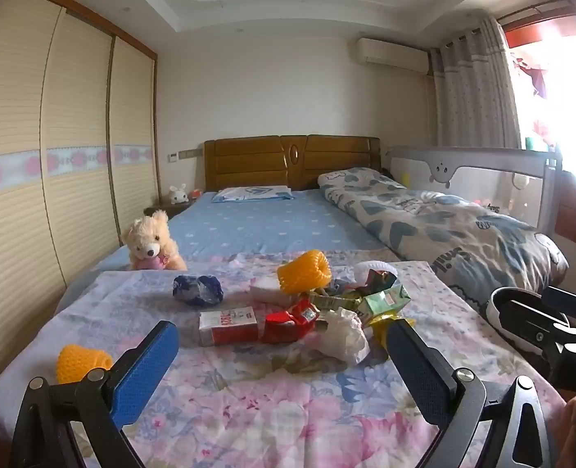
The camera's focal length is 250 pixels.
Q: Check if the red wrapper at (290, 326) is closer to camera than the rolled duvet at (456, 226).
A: yes
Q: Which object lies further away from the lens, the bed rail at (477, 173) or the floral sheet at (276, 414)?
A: bed rail
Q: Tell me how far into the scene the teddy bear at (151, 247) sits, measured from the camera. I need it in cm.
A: 58.7
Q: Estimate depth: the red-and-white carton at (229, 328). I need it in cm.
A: 32.9
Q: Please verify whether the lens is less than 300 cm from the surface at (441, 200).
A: yes
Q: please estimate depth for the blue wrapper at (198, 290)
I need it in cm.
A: 41.5
